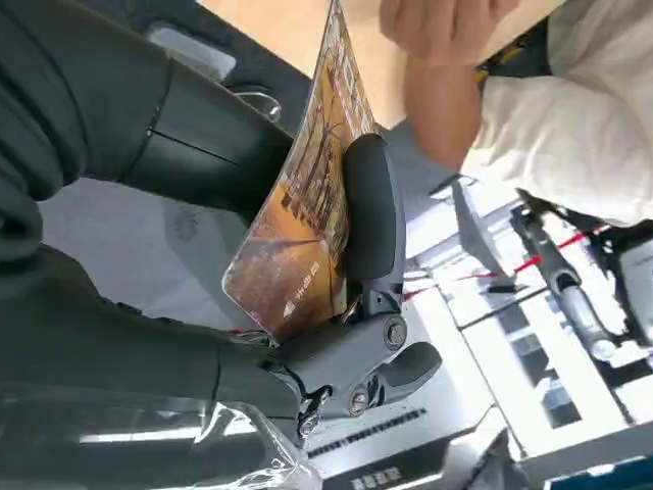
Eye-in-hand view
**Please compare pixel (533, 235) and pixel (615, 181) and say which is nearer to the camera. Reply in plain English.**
Of pixel (533, 235) and pixel (615, 181), the one in front from the camera's view is pixel (615, 181).

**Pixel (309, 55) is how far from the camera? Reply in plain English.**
The camera is separated from pixel (309, 55) by 0.430 metres.

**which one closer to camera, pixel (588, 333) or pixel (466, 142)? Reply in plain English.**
From the camera's viewpoint, the closer of pixel (588, 333) and pixel (466, 142) is pixel (466, 142).

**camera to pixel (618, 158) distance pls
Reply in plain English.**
Looking through the camera, pixel (618, 158) is about 0.552 metres away.

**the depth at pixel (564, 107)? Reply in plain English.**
From where the picture was taken, pixel (564, 107) is about 0.542 metres away.

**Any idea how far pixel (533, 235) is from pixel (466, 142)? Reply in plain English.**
The distance of pixel (533, 235) from pixel (466, 142) is about 1.414 metres.

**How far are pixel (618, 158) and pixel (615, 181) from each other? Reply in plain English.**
The direct distance between pixel (618, 158) and pixel (615, 181) works out to 0.029 metres.

